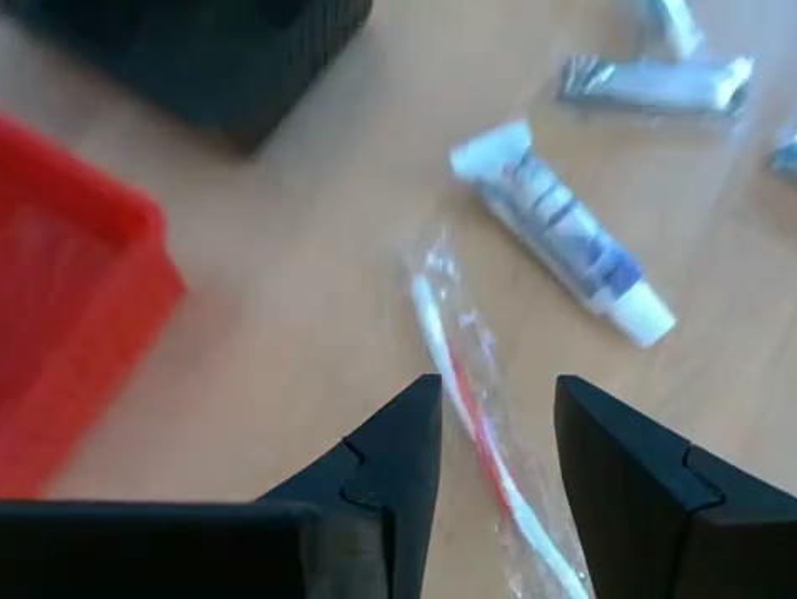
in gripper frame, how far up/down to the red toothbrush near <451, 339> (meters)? down by 0.025 m
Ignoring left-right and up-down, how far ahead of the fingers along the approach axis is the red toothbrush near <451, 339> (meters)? 0.086 m
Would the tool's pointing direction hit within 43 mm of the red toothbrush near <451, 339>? yes
